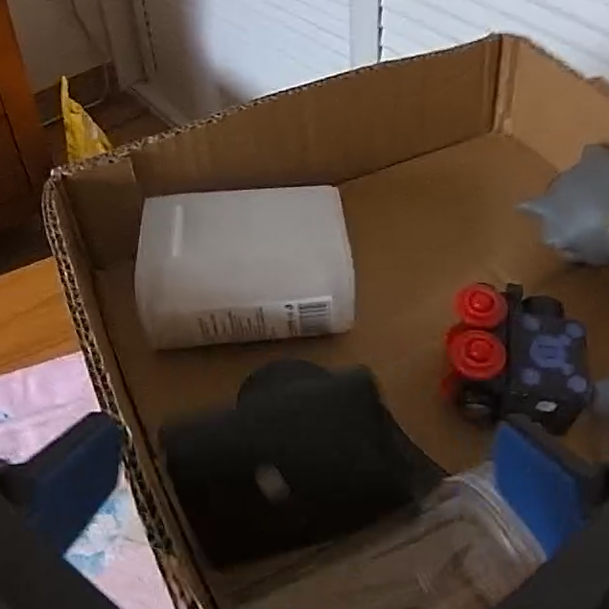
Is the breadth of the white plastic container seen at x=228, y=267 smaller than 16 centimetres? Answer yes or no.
yes

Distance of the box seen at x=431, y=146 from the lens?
38.5 centimetres

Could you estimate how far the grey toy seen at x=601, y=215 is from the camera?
28.2 centimetres

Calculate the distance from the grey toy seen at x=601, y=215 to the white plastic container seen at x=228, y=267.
15.5 centimetres

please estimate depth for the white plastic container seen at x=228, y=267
27.2 centimetres

